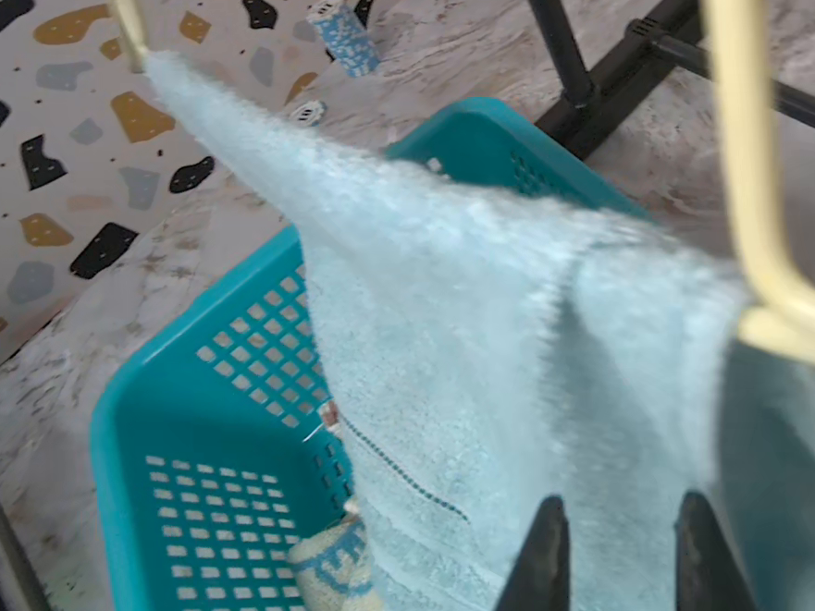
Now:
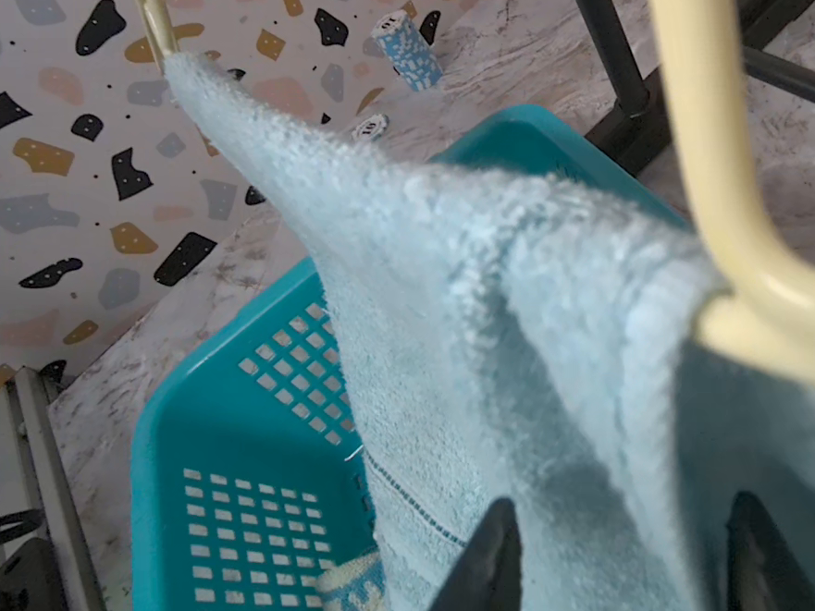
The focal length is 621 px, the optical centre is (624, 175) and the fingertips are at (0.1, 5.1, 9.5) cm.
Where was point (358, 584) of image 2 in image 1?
[331, 553]
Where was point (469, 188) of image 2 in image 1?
[537, 217]
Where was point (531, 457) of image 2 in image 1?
[568, 422]
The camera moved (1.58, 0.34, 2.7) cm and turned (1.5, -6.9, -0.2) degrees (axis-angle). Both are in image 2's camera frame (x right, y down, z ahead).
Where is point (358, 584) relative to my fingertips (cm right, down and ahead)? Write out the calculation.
Same point in image 1: (331, 553)
Lens distortion: small
With the camera's turn undone = (331, 553) rotated by (-1.5, 6.9, 0.2) degrees = (413, 556)
Parallax in x = 413 - 358 = 55 px
Pixels from centre = 413 - 624 = -211 px
Depth = (focal length * move right - pixels from centre * move ahead) / parallax = (621 * 1.58 - (-211) * 2.7) / 55 = (981.18 - (-569.7)) / 55 = 1550.88 / 55 = 28.2 cm
Right of the camera: about -12.1 cm
Down from the camera: about 17.4 cm
From the fingertips = (right, down, depth) - fingertips = (-12.1, 17.4, 28.2) - (0.1, 5.1, 9.5) = (-12.2, 12.3, 18.7) cm
Between the fingers? no
